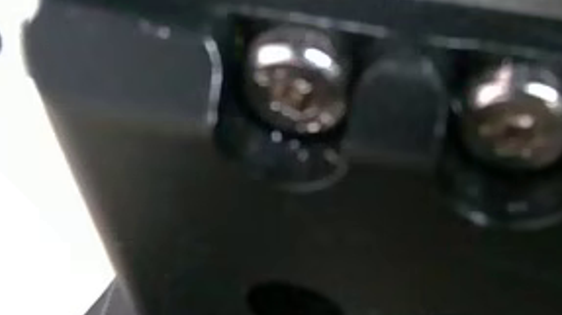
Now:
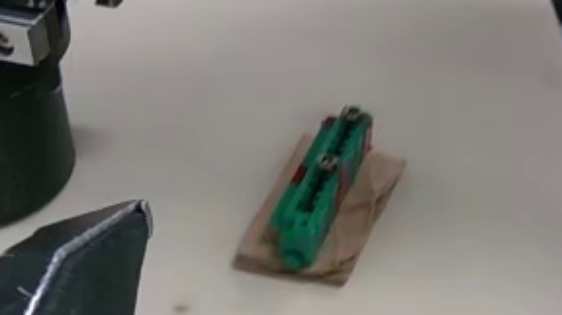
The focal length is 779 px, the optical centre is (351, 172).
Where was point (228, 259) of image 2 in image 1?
out of view
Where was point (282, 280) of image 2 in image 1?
out of view
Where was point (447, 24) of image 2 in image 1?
out of view
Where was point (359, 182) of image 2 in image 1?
out of view
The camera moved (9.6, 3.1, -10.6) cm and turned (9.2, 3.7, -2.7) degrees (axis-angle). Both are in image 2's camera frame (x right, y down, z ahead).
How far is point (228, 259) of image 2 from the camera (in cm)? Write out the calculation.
Match in image 1: out of view, so can't triangulate
Estimated depth ≈ 18.8 cm
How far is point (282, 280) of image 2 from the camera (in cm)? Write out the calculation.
Match in image 1: out of view, so can't triangulate
Estimated depth ≈ 18.5 cm
